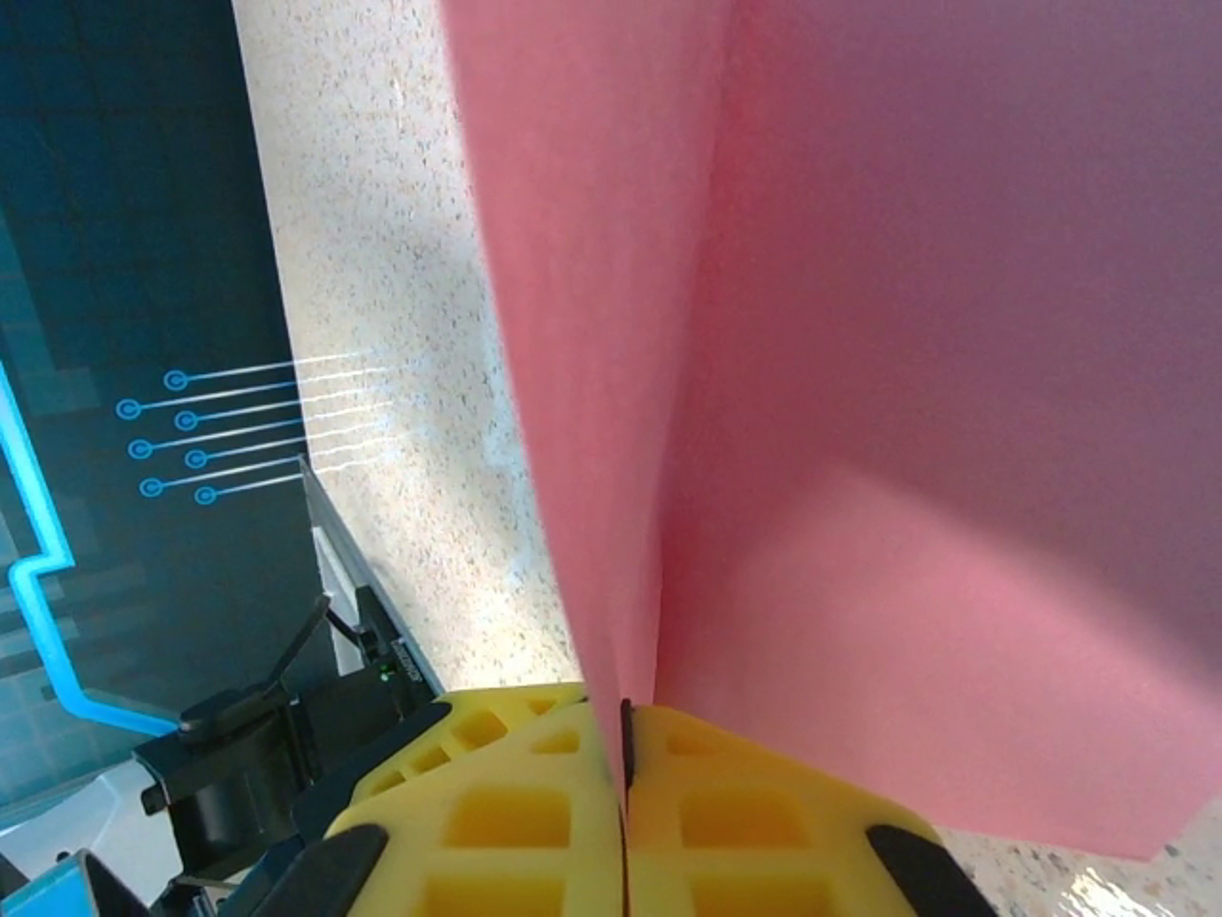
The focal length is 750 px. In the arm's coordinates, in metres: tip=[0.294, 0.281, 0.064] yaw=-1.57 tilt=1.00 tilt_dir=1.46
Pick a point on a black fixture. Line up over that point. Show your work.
Black fixture: at (268, 763)
Where the gripper would land: (921, 606)
Gap right in the image ≈ -0.308 m
Gap up in the image ≈ -0.226 m
Image right, in the arm's axes = (cos(yaw), sin(yaw)) = (cos(-1.57), sin(-1.57)) = (0.001, -1.000)
Image up, in the arm's axes = (-sin(yaw), cos(yaw)) = (1.000, 0.001)
Move = gap right * image right + gap up * image up = -0.308 * (0.001, -1.000) + (-0.226) * (1.000, 0.001) = (-0.226, 0.308) m
Target = tip + move = (0.294, 0.281) + (-0.226, 0.308) = (0.068, 0.589) m
Distance to move = sqrt((-0.226)^2 + 0.308^2) = 0.382 m
Lined up before moving (within 0.02 m)? 0.382 >= 0.02, so no
